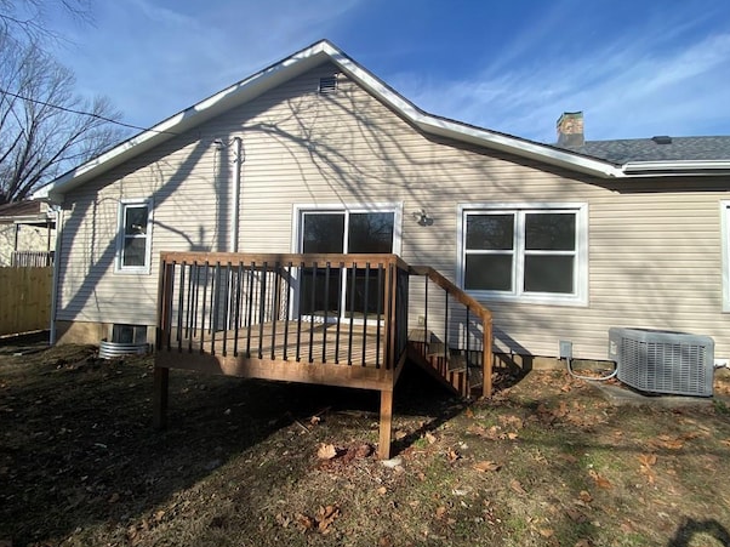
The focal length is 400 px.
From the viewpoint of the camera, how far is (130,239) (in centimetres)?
827

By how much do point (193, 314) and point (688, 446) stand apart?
500cm

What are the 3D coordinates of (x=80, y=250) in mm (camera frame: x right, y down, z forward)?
(-6044, -493, 8468)

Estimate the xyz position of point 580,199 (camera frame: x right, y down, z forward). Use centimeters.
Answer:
(336, -116, 620)

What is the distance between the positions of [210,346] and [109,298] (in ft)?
17.3

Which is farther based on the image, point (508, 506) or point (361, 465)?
point (361, 465)

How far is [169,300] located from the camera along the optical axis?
422 centimetres

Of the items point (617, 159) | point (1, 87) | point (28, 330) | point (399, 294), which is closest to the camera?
point (399, 294)

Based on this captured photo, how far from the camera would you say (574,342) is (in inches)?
242

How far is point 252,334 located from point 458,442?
287 cm

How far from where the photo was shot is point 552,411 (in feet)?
15.3

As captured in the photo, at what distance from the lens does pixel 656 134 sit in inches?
354

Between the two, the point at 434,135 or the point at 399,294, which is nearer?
the point at 399,294

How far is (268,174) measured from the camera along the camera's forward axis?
24.7ft

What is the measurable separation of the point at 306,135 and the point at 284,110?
0.70 m

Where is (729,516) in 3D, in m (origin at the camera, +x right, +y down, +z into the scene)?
(2.50, 1.66, 2.73)

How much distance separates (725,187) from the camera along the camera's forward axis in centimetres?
578

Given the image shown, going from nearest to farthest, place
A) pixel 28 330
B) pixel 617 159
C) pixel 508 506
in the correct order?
pixel 508 506 < pixel 617 159 < pixel 28 330

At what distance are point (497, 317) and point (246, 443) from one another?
167 inches

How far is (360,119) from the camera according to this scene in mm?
7131

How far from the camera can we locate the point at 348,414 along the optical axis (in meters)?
4.72

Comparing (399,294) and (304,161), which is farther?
(304,161)

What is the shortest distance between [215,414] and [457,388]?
299 cm
